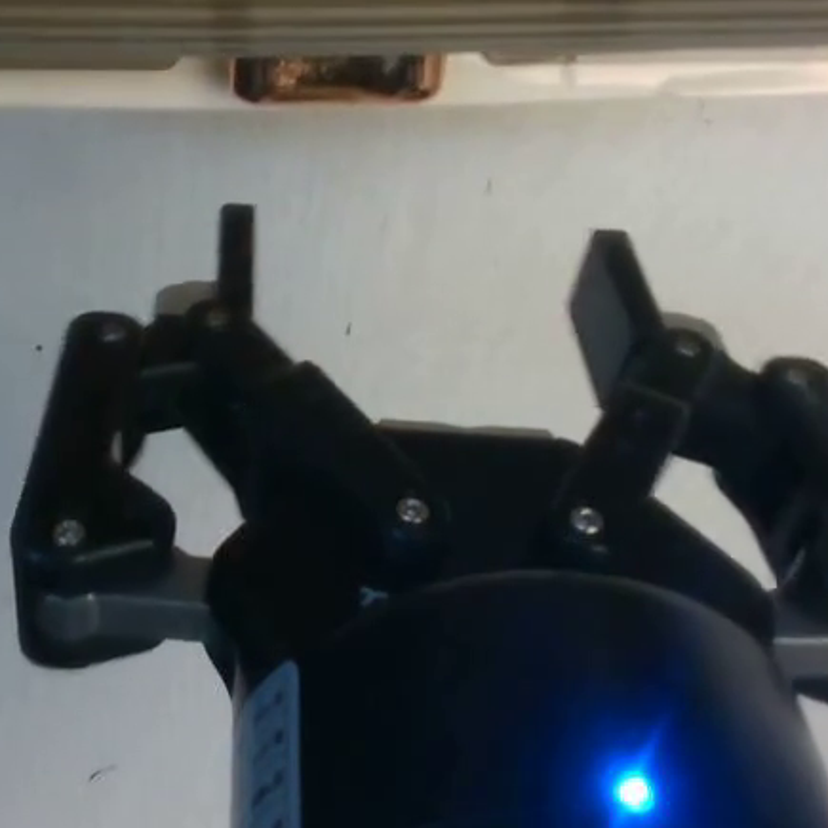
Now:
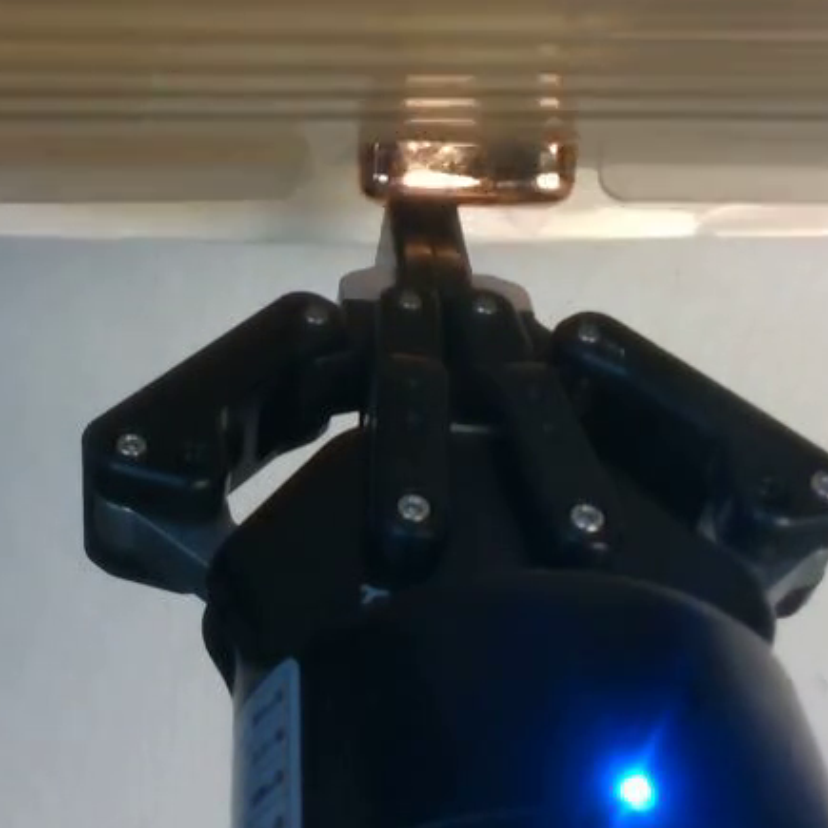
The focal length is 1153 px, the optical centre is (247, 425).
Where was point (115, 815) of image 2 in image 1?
[68, 745]
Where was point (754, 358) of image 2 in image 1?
[796, 201]
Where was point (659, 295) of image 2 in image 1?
[683, 125]
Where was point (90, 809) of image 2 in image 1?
[40, 740]
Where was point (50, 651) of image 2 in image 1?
out of view
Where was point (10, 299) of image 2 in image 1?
out of view
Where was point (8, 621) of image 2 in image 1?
out of view
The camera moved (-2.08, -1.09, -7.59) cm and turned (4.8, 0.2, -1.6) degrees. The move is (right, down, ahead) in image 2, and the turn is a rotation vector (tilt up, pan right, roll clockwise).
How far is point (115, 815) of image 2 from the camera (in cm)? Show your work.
Same point in image 1: (68, 745)
Lens distortion: small
Without the rotation = (68, 745) rotated by (-4.8, -0.2, 1.6) degrees = (48, 847)
Shift in x = 48 - 115 = -67 px
Pixels from centre = 48 - 247 = -199 px
Depth = (focal length * move right - pixels from centre * move ahead) / shift = (1153 * (-2.08) - (-199) * (-7.59)) / (-67) = (-2398.24 - 1510.41) / (-67) = -3908.65 / (-67) = 58.3 cm
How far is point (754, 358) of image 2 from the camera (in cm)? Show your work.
Same point in image 1: (796, 201)
Lens distortion: small
Without the rotation = (796, 201) rotated by (-4.8, -0.2, 1.6) degrees = (789, 315)
Shift in y = 315 - 358 = -43 px
Pixels from centre = 315 - 425 = -110 px
Depth = (focal length * move down - pixels from centre * move ahead) / shift = (1153 * (-1.09) - (-110) * (-7.59)) / (-43) = (-1256.77 - 834.9) / (-43) = -2091.67 / (-43) = 48.6 cm
